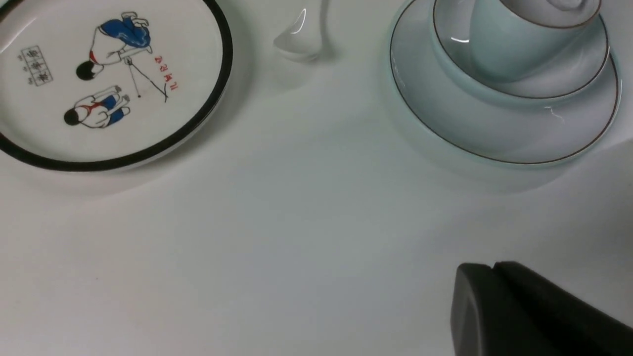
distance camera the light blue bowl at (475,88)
30.9 cm.

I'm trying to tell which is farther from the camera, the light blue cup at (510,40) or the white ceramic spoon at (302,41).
The white ceramic spoon.

